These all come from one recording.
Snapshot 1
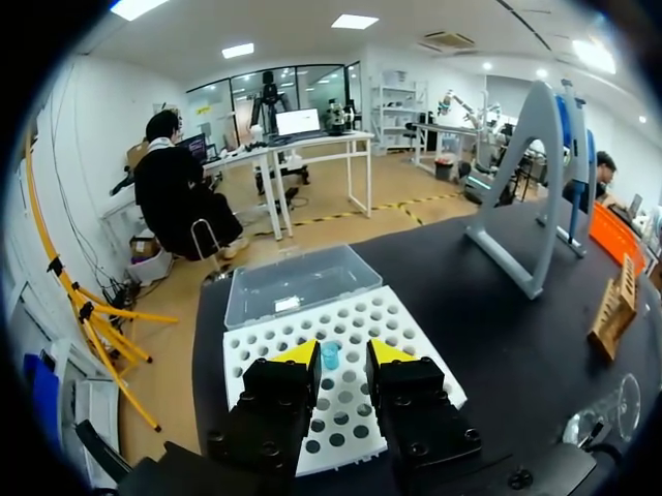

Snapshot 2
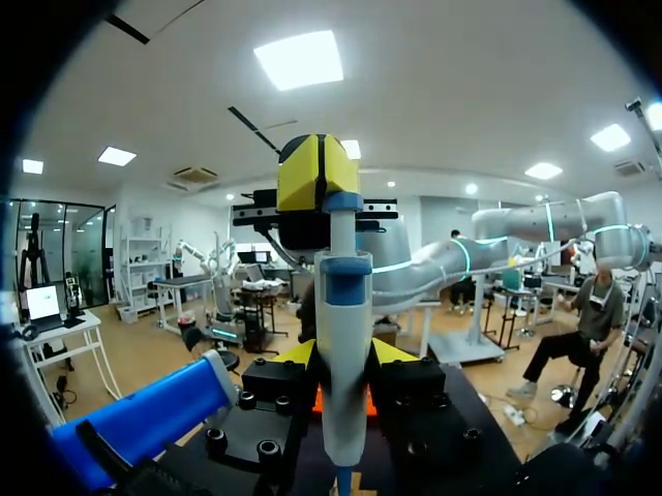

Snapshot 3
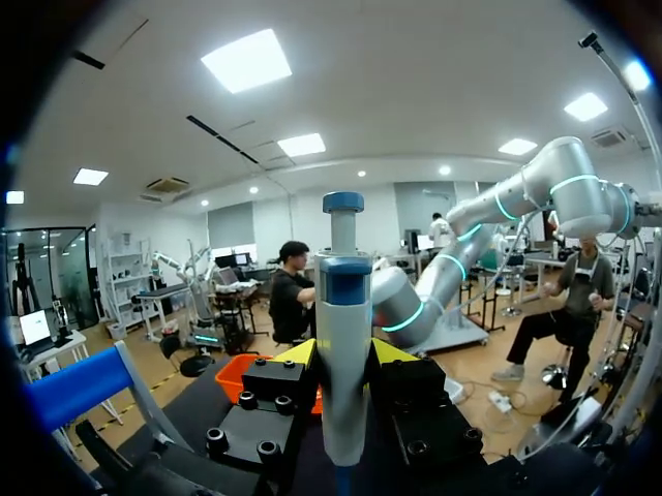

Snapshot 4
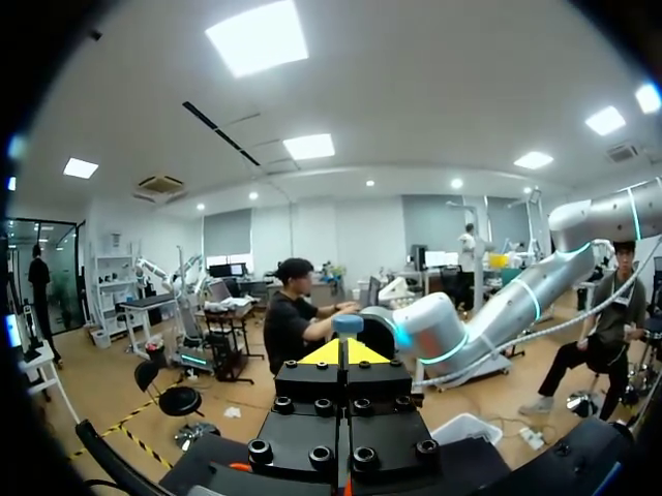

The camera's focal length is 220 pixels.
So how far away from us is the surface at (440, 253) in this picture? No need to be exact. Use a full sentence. The surface at (440, 253) appears at a camera distance of 15 feet.
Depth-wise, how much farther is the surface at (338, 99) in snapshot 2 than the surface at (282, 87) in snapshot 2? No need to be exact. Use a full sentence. The depth of the surface at (338, 99) in snapshot 2 exceeds that of the surface at (282, 87) in snapshot 2 by 1 foot.
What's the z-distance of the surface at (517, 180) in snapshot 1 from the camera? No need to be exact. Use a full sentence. From where the picture was taken, the surface at (517, 180) in snapshot 1 is about 7 feet away.
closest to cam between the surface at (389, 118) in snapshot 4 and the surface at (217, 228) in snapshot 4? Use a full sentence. Out of the surface at (389, 118) in snapshot 4 and the surface at (217, 228) in snapshot 4, closest to the camera is the surface at (389, 118) in snapshot 4.
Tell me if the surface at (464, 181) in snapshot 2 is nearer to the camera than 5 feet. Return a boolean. false
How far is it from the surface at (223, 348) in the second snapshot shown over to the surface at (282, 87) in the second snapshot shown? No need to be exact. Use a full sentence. The vector from the surface at (223, 348) in the second snapshot shown to the surface at (282, 87) in the second snapshot shown has a length of 9 feet.
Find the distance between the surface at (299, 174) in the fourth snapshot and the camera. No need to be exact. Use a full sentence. The surface at (299, 174) in the fourth snapshot sits 11 feet from the camera.
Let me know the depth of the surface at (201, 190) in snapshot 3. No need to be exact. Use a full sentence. The depth of the surface at (201, 190) in snapshot 3 is 12 feet.
